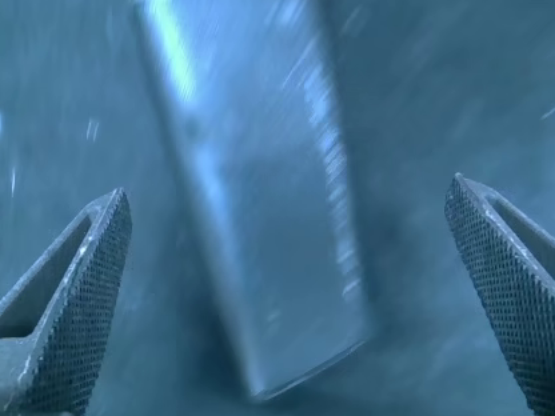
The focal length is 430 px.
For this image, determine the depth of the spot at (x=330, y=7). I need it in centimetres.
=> 17.9 cm.
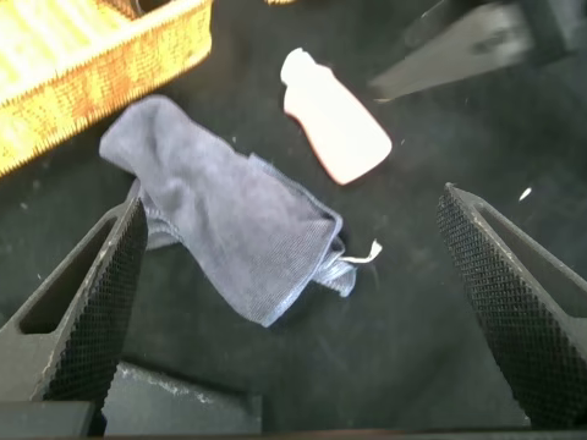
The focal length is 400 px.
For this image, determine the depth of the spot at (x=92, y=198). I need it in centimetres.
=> 27.0 cm.
